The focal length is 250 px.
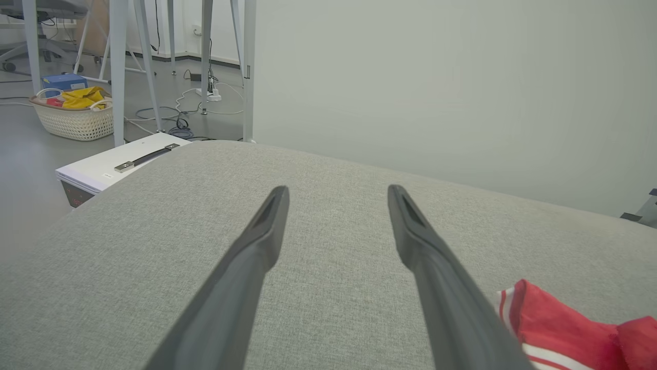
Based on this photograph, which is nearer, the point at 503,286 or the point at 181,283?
the point at 181,283

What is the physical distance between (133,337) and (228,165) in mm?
263

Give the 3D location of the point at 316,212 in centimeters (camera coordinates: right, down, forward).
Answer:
(-1.5, 4.7, 32.5)

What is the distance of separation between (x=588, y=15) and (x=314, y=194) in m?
0.692

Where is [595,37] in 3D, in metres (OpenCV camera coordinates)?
(0.581, -0.301, 0.508)

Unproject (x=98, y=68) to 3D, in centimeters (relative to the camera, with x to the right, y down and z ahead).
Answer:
(-177.3, -82.8, 184.8)

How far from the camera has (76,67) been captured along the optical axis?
1701mm

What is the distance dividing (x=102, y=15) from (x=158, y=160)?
7.248ft

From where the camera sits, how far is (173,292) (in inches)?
8.41

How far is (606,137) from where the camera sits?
599 mm

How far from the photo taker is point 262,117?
2.409 feet

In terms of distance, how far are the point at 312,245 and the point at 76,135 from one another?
133.8cm

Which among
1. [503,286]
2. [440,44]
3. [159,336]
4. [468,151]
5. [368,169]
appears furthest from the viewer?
[468,151]

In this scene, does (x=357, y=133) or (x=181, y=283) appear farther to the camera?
(x=357, y=133)

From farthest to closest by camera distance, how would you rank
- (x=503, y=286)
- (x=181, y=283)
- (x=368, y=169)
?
(x=368, y=169)
(x=503, y=286)
(x=181, y=283)

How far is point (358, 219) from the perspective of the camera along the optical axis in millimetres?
326

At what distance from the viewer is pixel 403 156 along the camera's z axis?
2.345 ft

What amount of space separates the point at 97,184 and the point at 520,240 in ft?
2.911

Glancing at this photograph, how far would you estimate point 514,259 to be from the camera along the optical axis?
0.998ft

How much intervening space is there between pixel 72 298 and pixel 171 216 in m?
0.113

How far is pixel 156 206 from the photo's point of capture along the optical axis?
0.990ft

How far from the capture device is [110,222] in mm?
273

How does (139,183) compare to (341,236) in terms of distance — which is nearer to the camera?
(341,236)
